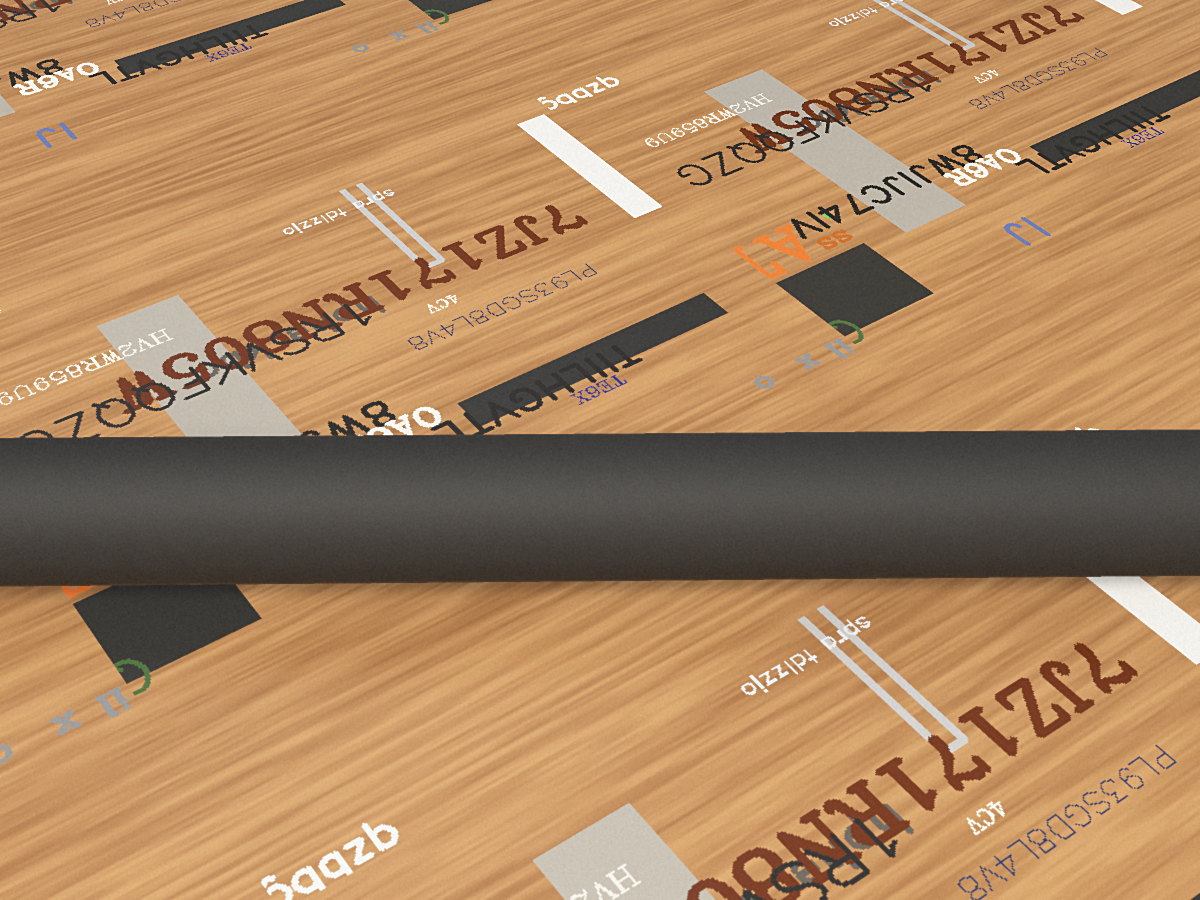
Which lies at the greater depth: pixel (1101, 47) or pixel (858, 712)?

Pixel (1101, 47).

From the viewpoint of this shot, is pixel (549, 854) under 370 mm away?

Yes.

How far away does pixel (526, 709) sit from the point where this was shot (mm)? Roughly is fine.

~284 mm.

What's the length of the vector from pixel (526, 709) to pixel (549, 854) (mm)? Roughly is fine.

~28 mm.

Pixel (467, 508) closer than 700 mm to the lens?

Yes.

Depth of pixel (78, 568) from the viewer (mm)? Roughly is fine.

~289 mm.

